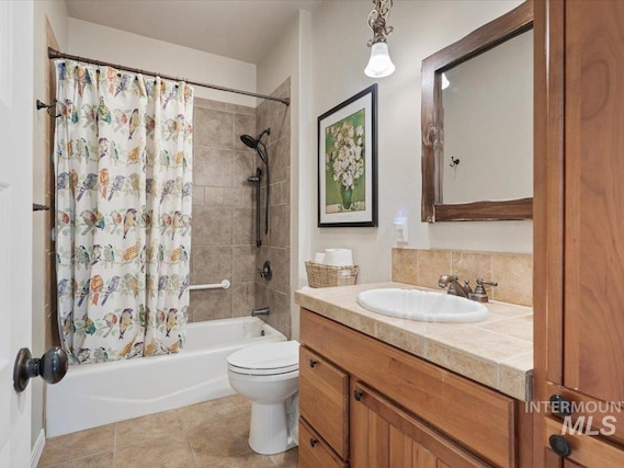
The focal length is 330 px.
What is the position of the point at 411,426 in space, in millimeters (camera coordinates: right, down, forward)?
(266, 514, 892)

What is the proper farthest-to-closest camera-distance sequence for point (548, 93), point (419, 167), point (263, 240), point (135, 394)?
point (263, 240) > point (135, 394) > point (419, 167) > point (548, 93)

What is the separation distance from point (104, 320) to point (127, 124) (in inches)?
51.4

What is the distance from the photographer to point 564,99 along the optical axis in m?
0.55

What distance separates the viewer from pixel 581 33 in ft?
1.72

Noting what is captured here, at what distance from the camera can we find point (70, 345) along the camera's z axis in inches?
82.6

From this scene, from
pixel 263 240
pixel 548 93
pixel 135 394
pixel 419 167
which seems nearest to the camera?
pixel 548 93

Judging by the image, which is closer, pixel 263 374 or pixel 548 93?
pixel 548 93

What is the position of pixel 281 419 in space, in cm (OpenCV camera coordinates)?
(-17, 101, 182)

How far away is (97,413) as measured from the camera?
2.00 metres

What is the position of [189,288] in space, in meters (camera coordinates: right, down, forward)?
(-0.96, 0.43, 2.61)

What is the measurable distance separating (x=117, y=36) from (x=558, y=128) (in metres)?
3.19

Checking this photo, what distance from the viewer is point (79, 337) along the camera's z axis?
211 cm

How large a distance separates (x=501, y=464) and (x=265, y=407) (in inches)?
53.4

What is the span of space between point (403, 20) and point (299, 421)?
1968 millimetres

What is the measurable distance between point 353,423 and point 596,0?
3.95 feet

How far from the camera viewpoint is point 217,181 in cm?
303

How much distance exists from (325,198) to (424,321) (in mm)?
1419

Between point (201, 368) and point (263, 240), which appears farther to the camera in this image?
point (263, 240)

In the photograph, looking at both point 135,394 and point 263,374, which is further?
point 135,394

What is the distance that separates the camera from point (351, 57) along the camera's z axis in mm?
2043

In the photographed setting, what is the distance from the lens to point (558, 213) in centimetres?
55

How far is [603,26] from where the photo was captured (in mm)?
496
